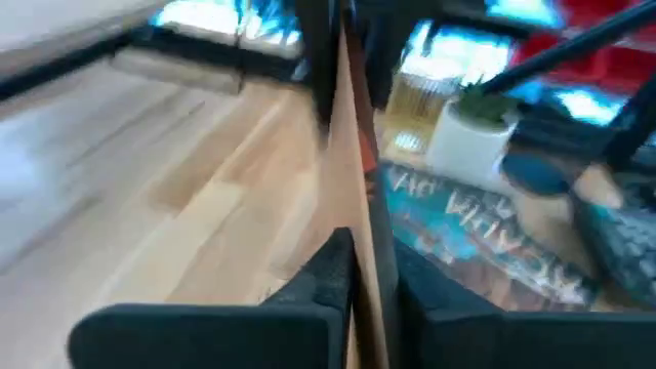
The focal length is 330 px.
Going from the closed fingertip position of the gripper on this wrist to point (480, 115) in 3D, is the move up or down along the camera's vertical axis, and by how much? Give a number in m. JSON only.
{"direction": "up", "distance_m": 0.096}

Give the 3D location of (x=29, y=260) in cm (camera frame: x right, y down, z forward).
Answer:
(-21.5, 5.2, 23.4)

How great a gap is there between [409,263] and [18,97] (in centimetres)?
48.7

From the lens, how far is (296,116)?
0.41 m

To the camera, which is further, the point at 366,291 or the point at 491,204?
the point at 491,204

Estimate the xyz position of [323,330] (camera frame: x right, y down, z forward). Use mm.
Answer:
(-1, 16, 37)

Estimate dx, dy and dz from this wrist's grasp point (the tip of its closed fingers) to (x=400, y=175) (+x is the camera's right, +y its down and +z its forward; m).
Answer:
(0.062, -0.031, 0.239)

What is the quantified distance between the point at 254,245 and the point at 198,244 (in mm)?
44

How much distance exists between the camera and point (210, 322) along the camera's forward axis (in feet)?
0.12

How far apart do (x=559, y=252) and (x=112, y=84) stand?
530 mm

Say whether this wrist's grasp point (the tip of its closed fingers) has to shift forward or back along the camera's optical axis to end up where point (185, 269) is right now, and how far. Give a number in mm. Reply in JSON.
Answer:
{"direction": "forward", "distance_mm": 135}

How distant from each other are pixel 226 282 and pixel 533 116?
423 mm

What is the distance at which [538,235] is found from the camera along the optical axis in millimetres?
312

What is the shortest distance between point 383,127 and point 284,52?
0.686 ft

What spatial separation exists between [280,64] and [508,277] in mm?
403

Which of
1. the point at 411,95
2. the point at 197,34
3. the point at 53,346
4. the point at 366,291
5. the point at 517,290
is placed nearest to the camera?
the point at 366,291

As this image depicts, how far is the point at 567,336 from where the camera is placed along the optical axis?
0.03 m

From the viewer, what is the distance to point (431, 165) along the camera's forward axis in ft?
1.21

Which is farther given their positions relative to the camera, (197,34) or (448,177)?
(197,34)

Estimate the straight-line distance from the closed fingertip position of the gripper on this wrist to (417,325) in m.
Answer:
0.06

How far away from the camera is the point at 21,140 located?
1.050 feet

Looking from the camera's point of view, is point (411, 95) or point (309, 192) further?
point (411, 95)

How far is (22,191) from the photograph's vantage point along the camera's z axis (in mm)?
277

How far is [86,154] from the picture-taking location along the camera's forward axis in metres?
0.32

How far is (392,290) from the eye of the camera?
6.7 centimetres

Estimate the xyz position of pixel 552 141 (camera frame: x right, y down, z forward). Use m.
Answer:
(0.278, -0.057, 0.412)

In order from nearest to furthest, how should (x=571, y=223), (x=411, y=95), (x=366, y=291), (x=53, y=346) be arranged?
(x=366, y=291) → (x=53, y=346) → (x=571, y=223) → (x=411, y=95)
